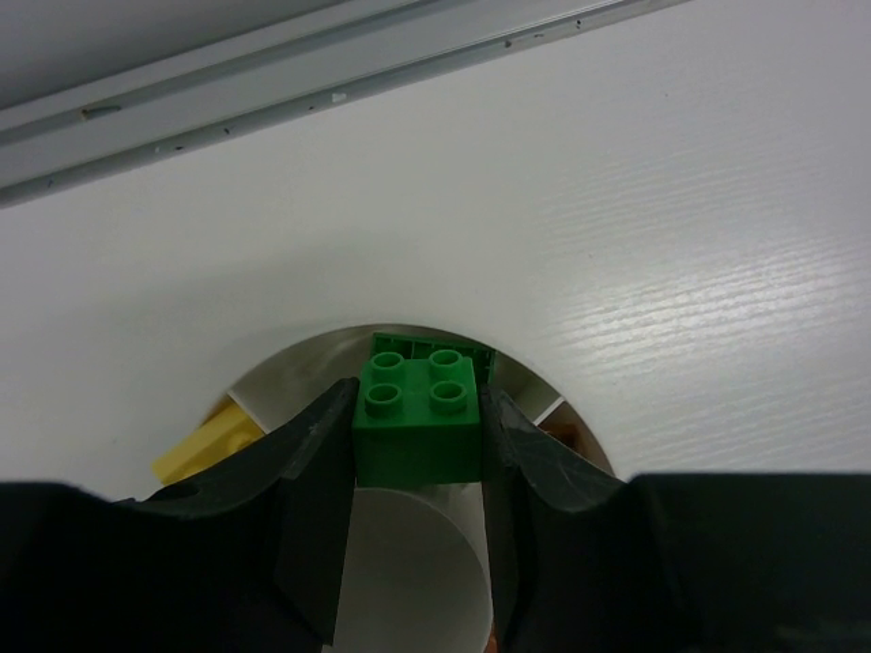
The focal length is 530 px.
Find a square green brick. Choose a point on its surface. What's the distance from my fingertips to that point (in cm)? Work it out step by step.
Where the fingertips would meet: pixel (418, 392), depth ≈ 14.9 cm
Square green brick: pixel (415, 415), depth ≈ 12.9 cm
Forward = object depth − fingertip depth = 12.9 − 14.9 = -2.0 cm
Right of the fingertips ≈ 0.0 cm
Down from the fingertips ≈ 0.3 cm
Total distance = √(forward² + right² + down²) = √((-2.0)² + 0.0² + 0.3²) = 2.0 cm
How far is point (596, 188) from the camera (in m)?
0.244
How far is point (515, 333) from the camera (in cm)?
24.8
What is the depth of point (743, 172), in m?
0.238
